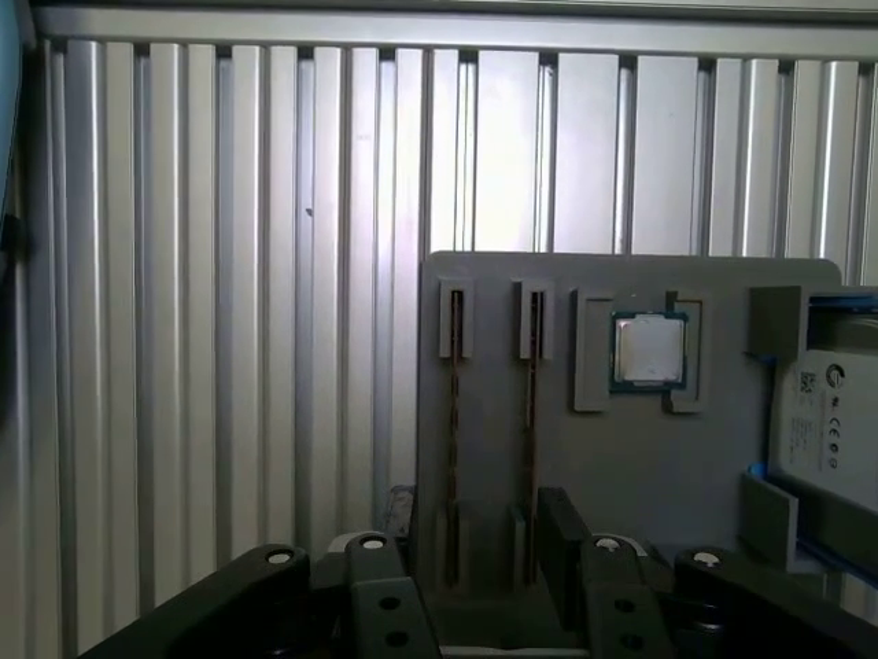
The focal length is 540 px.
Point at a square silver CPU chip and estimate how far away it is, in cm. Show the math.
Location: (648, 339)
Endpoints: (648, 313), (648, 389)
Apparent span = 389 - 313 = 76 px
True span ≈ 3.6 cm
Distance from the camera = focal length * true span / apparent span = 540 * 3.6 / 76 = 25.6 cm
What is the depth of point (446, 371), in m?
0.265
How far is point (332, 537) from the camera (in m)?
0.274
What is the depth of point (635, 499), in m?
0.269
